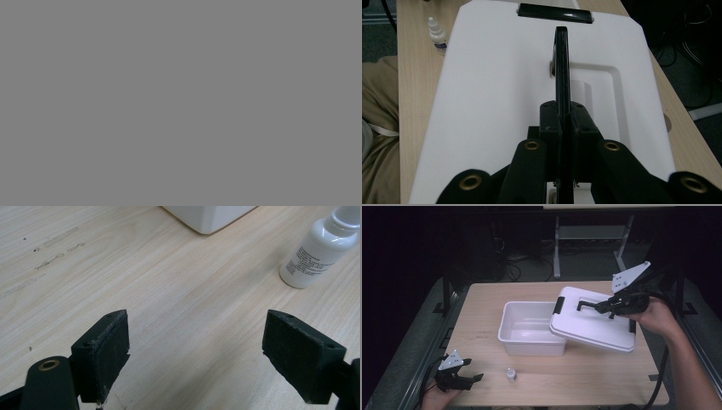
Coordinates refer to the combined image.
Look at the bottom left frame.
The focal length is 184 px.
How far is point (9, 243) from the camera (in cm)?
19.3
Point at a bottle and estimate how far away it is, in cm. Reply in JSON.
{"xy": [317, 251], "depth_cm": 13.3}
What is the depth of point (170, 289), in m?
0.168
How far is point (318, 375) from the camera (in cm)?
6.7
